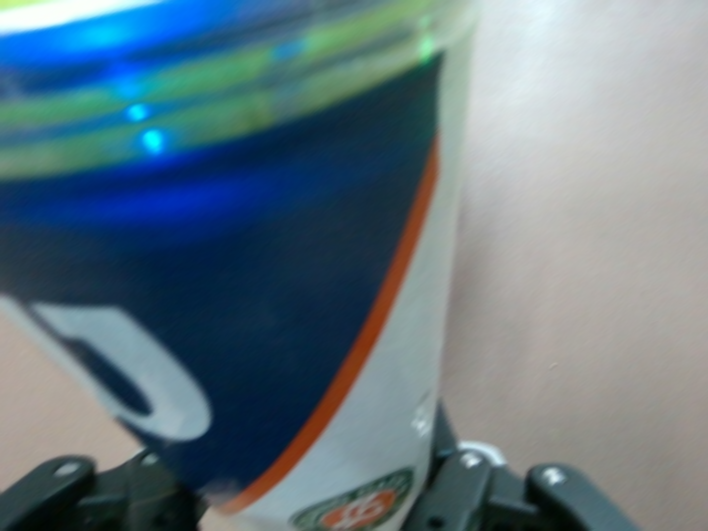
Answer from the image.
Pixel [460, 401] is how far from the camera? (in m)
0.228

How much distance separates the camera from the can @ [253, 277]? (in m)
0.053

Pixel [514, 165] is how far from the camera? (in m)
0.373

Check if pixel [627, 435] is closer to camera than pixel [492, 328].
yes

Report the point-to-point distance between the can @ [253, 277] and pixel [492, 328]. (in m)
0.229

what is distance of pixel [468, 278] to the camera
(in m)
0.287

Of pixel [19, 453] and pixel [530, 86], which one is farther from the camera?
pixel [530, 86]

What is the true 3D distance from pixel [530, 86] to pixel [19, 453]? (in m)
0.537

